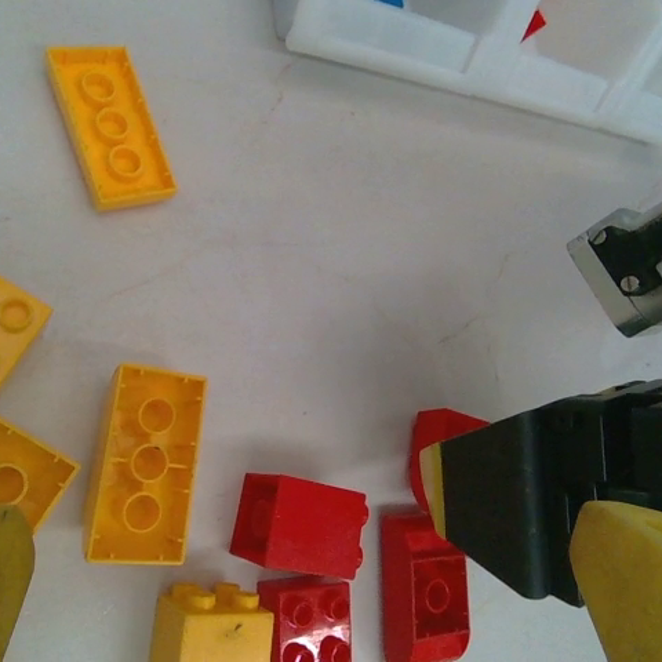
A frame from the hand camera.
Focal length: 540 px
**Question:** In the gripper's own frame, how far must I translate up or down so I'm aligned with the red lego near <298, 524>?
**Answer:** 0.074 metres down

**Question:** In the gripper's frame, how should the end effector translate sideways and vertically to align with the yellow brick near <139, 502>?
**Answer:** 0.053 metres to the left, 0.058 metres down

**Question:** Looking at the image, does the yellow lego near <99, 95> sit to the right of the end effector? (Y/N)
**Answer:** N

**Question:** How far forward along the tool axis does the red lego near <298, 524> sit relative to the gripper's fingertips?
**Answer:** Around 0.075 metres

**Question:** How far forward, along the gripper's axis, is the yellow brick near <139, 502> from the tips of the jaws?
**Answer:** Around 0.068 metres

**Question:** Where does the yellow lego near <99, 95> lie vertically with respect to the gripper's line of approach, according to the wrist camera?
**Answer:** 0.063 metres up

